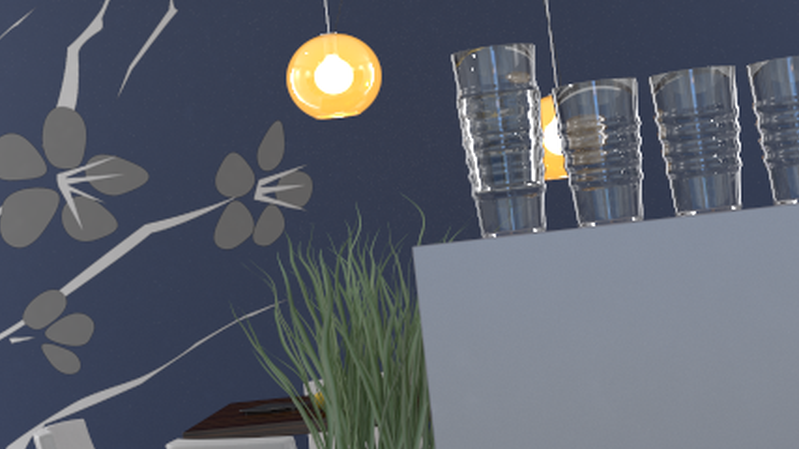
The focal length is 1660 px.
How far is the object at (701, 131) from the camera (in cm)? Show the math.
Opposite edges: (691, 69), (705, 213)
Physical size ~ 12.1 cm
Size in pixels = sqrt((705 - 691)**2 + (213 - 69)**2) = 145 px
Depth = focal length * physical size / size in pixels = 1660 * 12.1 / 145 = 138.5 cm
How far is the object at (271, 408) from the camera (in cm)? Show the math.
Opposite edges: (241, 410), (296, 407)
Physical size ~ 20.5 cm
Size in pixels = sqrt((296 - 241)**2 + (410 - 407)**2) = 55 px
Depth = focal length * physical size / size in pixels = 1660 * 20.5 / 55 = 618.7 cm
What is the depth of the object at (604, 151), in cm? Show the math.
Opposite edges: (594, 80), (610, 223)
Physical size ~ 12.1 cm
Size in pixels = sqrt((610 - 594)**2 + (223 - 80)**2) = 144 px
Depth = focal length * physical size / size in pixels = 1660 * 12.1 / 144 = 139.5 cm
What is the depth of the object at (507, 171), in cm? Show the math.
Opposite edges: (497, 91), (514, 233)
Physical size ~ 12.1 cm
Size in pixels = sqrt((514 - 497)**2 + (233 - 91)**2) = 143 px
Depth = focal length * physical size / size in pixels = 1660 * 12.1 / 143 = 140.5 cm
